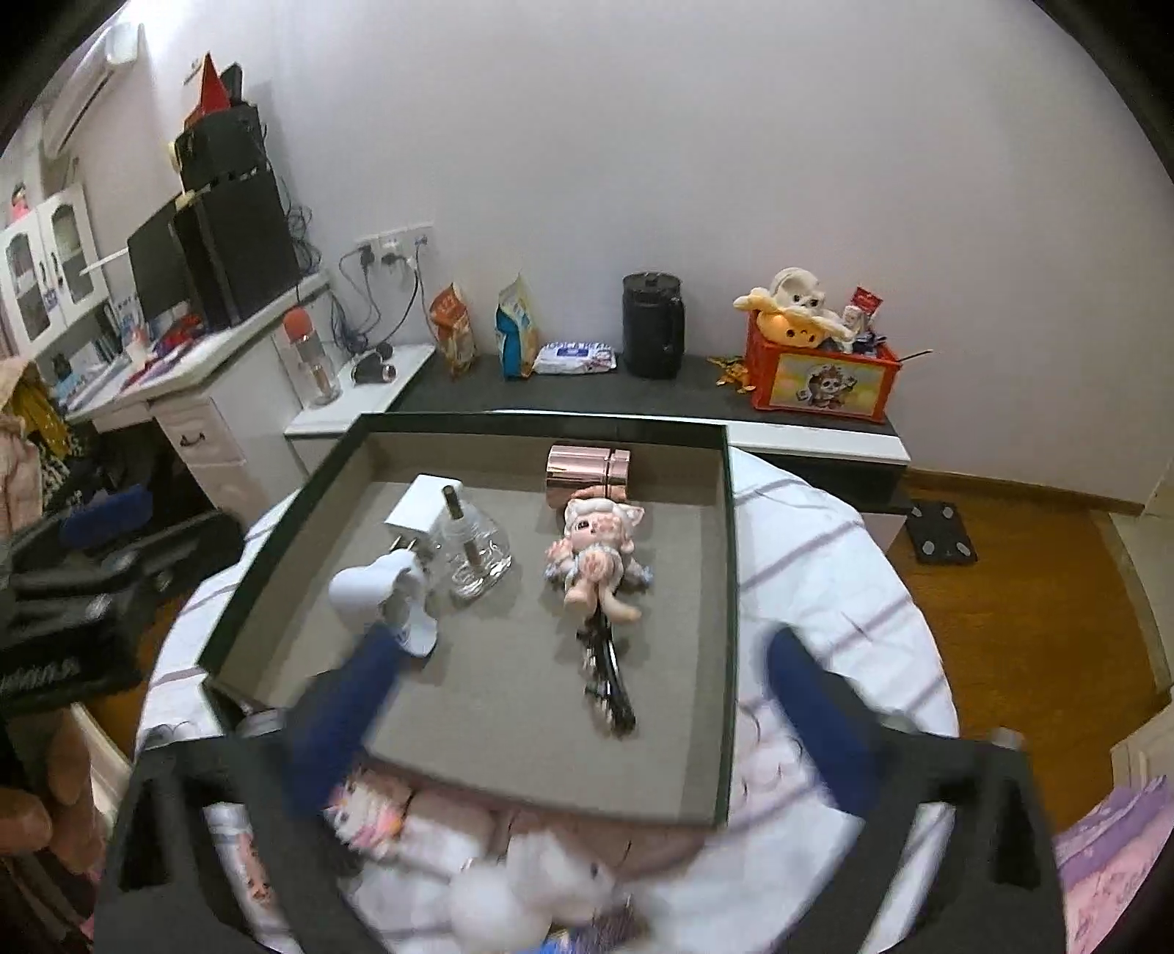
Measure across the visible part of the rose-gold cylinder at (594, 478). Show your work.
True size ≈ 5.3 cm
Edges: (544, 477), (628, 479)
Apparent size = √((628 − 544)² + (479 − 477)²) = 84 px
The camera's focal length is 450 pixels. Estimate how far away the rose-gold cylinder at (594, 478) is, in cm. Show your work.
Distance = focal length × true size / apparent size = 450 × 5.3 / 84 = 28.4 cm
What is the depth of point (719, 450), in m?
0.288
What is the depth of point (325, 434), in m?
0.948
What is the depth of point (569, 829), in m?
0.172
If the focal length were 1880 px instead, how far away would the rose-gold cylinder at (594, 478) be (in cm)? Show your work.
Distance = focal length × true size / apparent size = 1880 × 5.3 / 84 = 118.6 cm
